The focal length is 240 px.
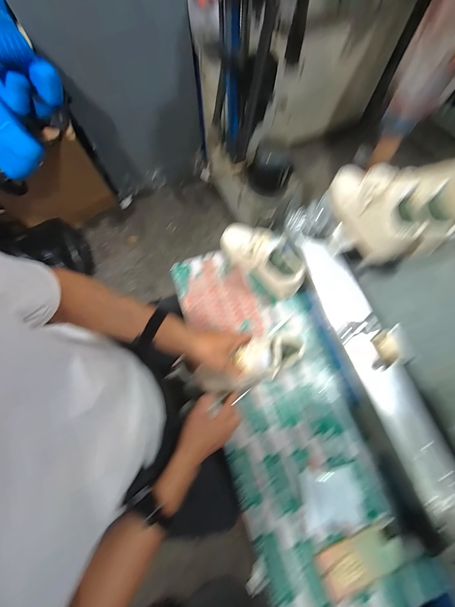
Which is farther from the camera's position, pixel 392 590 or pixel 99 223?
pixel 99 223

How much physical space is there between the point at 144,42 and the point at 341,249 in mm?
1440

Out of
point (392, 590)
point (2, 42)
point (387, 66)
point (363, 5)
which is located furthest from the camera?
point (387, 66)

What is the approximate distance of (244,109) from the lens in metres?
1.028

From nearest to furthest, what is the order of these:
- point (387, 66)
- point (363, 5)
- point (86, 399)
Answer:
point (86, 399), point (363, 5), point (387, 66)

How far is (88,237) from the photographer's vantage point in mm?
1521

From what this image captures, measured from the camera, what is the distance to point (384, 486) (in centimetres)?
50.3

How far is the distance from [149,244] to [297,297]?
3.745 feet

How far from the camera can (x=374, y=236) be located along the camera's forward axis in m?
0.556

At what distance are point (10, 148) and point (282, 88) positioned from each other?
110.5 centimetres

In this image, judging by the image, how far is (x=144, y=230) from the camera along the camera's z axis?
59.65 inches

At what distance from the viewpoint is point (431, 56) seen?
36.42 inches

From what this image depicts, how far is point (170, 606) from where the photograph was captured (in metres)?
0.926

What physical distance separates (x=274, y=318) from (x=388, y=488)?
42.7 cm

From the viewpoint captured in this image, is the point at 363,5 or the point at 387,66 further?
the point at 387,66

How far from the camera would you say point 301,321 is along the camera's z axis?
24.42 inches

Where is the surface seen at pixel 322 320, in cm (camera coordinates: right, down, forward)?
(24.4, 4.4, 61.3)

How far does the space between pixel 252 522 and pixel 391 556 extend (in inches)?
10.62

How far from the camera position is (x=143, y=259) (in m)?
1.446

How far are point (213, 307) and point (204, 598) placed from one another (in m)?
1.201

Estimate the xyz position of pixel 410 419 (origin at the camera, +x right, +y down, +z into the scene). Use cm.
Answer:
(36.6, 23.2, 47.9)

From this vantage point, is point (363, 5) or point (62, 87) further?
point (363, 5)

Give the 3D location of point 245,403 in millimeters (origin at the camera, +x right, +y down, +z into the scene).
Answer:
(42, 234, 562)
